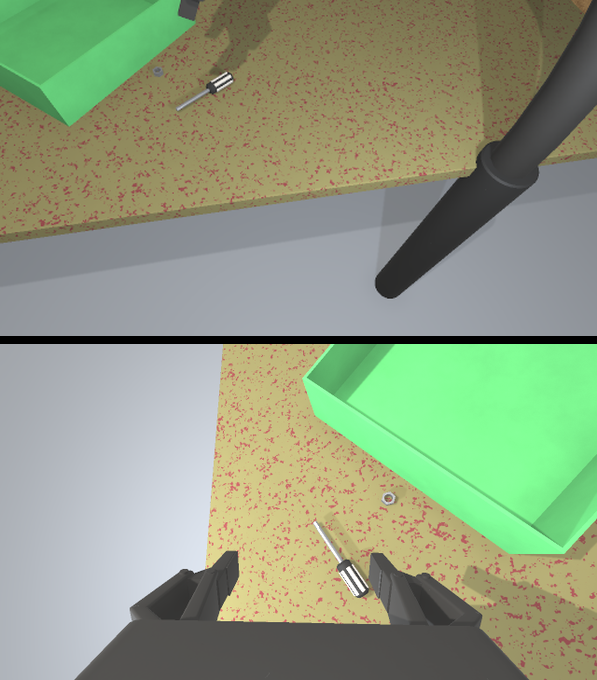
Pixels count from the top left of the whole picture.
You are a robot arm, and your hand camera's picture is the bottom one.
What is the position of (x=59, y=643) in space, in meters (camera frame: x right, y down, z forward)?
(-1.245, 0.687, 1.314)

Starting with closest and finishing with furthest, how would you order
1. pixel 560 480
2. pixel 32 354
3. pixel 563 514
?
pixel 563 514, pixel 560 480, pixel 32 354

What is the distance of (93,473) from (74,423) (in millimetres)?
399

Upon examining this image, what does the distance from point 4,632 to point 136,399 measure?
1.511 metres

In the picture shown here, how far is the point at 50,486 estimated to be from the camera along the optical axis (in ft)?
4.960

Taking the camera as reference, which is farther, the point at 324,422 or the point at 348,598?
the point at 324,422

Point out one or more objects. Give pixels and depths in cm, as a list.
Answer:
- nut [390, 494]: 34.1 cm
- bin [476, 430]: 33.1 cm
- screwdriver [346, 569]: 32.7 cm

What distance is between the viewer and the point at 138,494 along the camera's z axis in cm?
134.1

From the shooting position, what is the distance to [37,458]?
5.180ft

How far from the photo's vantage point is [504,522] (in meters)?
0.249

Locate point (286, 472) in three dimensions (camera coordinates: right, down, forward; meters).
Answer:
(-0.018, -0.061, 0.391)

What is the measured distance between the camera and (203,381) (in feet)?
4.444

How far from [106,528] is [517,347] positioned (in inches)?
66.90

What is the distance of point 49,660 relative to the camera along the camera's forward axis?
1.312m

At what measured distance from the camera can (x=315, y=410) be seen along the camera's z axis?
0.373m

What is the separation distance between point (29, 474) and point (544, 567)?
2.365 m

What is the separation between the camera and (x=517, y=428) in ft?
1.049
